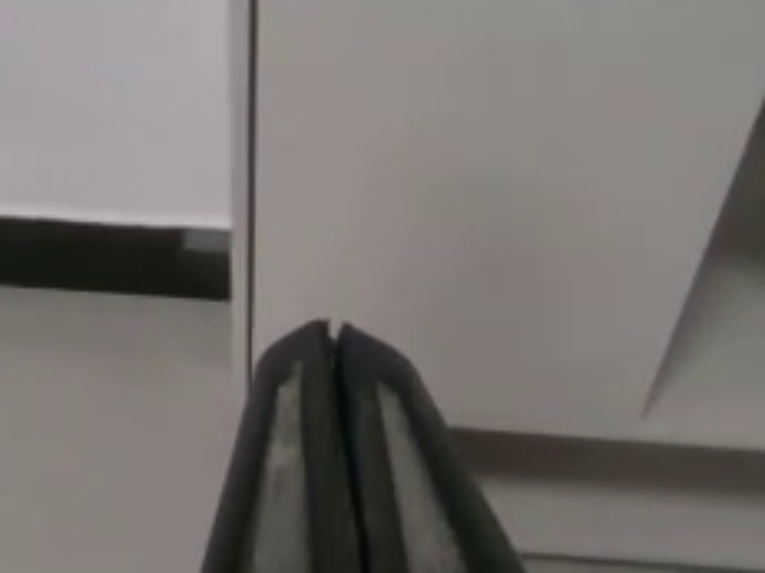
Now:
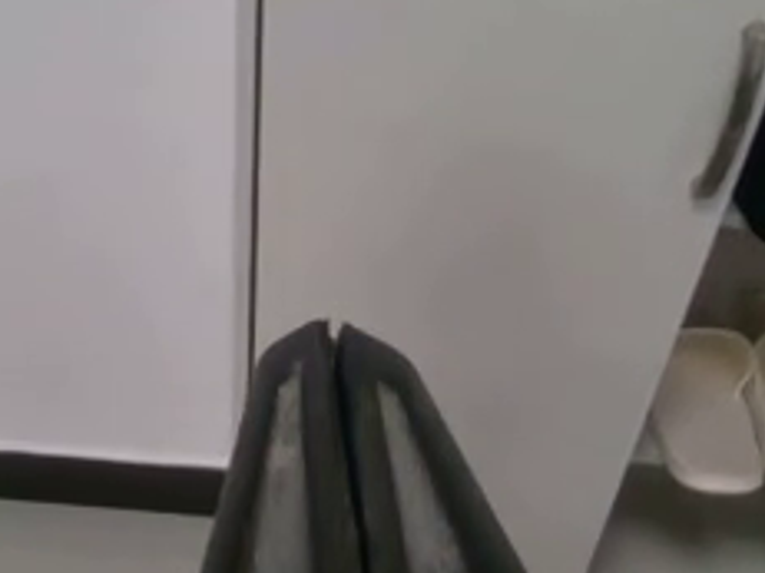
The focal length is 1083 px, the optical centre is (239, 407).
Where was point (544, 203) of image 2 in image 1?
out of view
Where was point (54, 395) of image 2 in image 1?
[14, 131]
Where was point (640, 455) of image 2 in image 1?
out of view
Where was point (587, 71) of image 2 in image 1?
out of view
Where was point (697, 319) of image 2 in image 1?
out of view
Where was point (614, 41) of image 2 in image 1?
out of view
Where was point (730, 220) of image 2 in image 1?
out of view
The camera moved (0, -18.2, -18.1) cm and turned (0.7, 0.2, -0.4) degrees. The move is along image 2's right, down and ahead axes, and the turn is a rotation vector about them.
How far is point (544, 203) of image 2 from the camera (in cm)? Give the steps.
Same point in image 1: out of view, so can't triangulate
Estimated depth: about 50.4 cm
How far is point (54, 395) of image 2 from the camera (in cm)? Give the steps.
Same point in image 1: (14, 131)
Lens distortion: small
Corrected for the turn = (14, 131) rotated by (-0.7, -0.2, 0.4) degrees = (13, 143)
Disparity in y = 143 - 395 = -252 px
Pixels from centre = 143 - 407 = -264 px
Depth = (focal length * move down - pixels from centre * move ahead) / disparity = (1083 * (-18.2) - (-264) * (-18.1)) / (-252) = (-19710.6 - 4778.4) / (-252) = -24489 / (-252) = 97.2 cm
